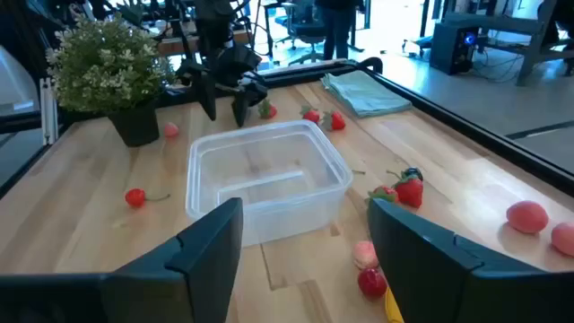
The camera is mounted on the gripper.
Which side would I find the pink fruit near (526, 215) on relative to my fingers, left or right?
right
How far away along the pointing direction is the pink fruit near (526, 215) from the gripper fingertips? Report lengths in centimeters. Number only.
16.5
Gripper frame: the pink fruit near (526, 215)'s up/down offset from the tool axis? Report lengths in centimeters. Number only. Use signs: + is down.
+10.1
